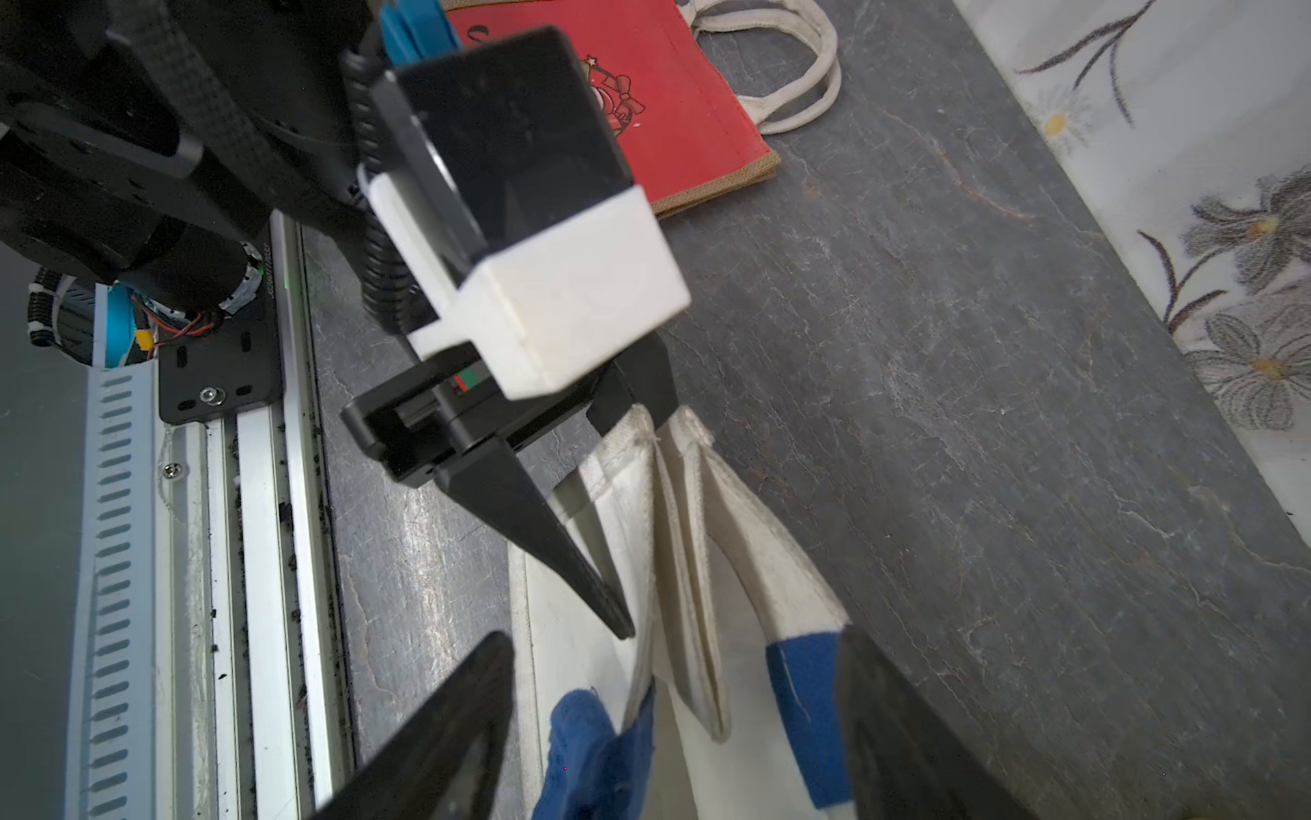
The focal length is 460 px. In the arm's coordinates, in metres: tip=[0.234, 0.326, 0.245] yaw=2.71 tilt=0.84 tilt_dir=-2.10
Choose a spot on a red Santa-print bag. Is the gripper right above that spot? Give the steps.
Red Santa-print bag: pixel (685, 126)
Where the gripper would land: (632, 613)
Offset right in the picture ≈ 0.034 m
Offset up in the picture ≈ 0.376 m
Picture right, in the arm's axes = (cos(yaw), sin(yaw)) = (cos(2.71), sin(2.71)) = (-0.908, 0.418)
Picture up, in the arm's axes = (-sin(yaw), cos(yaw)) = (-0.418, -0.908)
Move = offset right * picture right + offset up * picture up = 0.034 * (-0.908, 0.418) + 0.376 * (-0.418, -0.908) = (-0.188, -0.327) m
Goal = tip + move = (0.234, 0.326) + (-0.188, -0.327) = (0.046, -0.001) m
Length of the move = sqrt((-0.188)^2 + (-0.327)^2) = 0.377 m
Lined up (within 0.02 m)? 0.377 >= 0.02, so no
